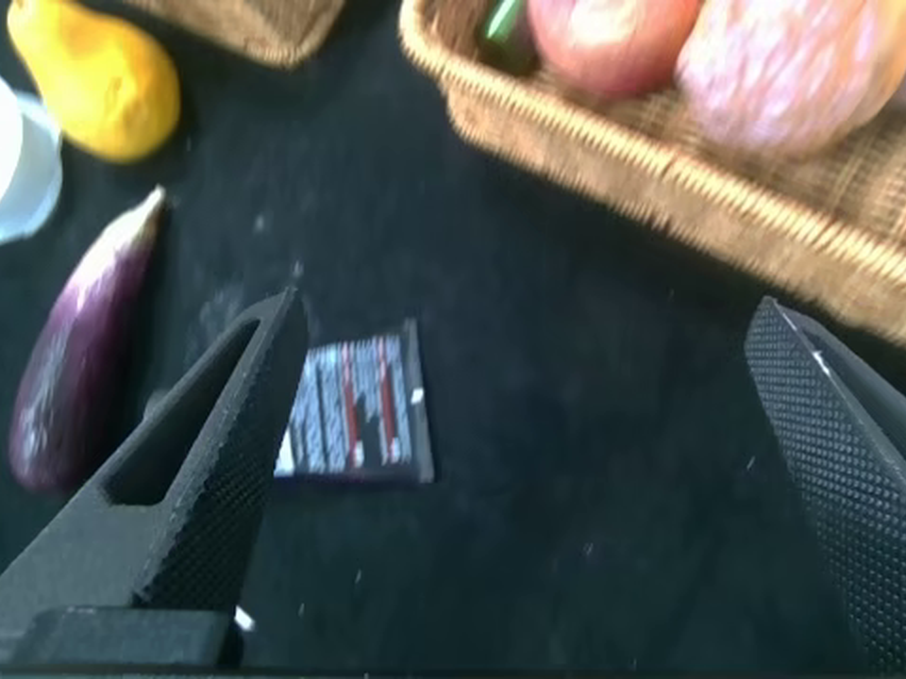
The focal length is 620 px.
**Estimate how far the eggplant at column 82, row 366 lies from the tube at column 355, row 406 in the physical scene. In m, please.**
~0.154 metres.

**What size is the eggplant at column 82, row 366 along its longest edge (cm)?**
~15.7 centimetres.

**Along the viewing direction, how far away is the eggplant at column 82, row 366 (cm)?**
~31.8 centimetres.

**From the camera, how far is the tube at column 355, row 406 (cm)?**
~28.8 centimetres.

